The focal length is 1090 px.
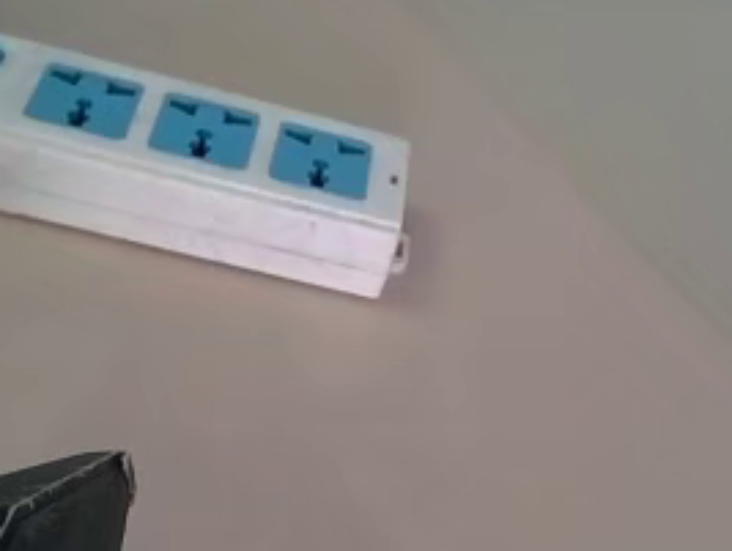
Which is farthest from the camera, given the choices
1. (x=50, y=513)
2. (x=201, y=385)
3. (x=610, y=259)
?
(x=610, y=259)

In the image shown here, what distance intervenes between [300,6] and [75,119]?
0.614ft

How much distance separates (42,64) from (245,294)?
0.105 meters

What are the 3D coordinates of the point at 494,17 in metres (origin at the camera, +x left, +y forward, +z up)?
(-0.066, 0.566, 0.131)

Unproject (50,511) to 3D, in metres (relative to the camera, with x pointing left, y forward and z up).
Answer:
(0.024, 0.080, -0.018)

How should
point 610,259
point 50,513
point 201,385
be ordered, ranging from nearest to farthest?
point 50,513, point 201,385, point 610,259

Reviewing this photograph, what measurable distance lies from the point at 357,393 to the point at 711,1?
16.09 inches

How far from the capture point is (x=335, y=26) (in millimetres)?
521

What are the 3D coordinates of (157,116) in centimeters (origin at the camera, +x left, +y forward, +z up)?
(7.1, 37.5, 5.4)

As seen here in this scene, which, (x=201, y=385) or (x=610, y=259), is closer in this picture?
(x=201, y=385)

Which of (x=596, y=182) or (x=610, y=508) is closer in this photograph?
(x=610, y=508)

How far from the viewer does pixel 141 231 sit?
0.373 metres

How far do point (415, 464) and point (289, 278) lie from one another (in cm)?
8.2

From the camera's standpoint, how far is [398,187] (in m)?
0.382

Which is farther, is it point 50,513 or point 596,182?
point 596,182

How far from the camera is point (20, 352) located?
0.337 meters

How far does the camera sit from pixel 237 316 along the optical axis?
375 millimetres

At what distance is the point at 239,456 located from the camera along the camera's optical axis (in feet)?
1.088

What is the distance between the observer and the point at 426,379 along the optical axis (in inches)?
14.88

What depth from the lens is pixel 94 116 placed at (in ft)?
1.205

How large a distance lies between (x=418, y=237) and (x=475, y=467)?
0.364 feet

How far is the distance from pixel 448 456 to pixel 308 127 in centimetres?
12.7

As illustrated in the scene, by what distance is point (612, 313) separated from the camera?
0.429m
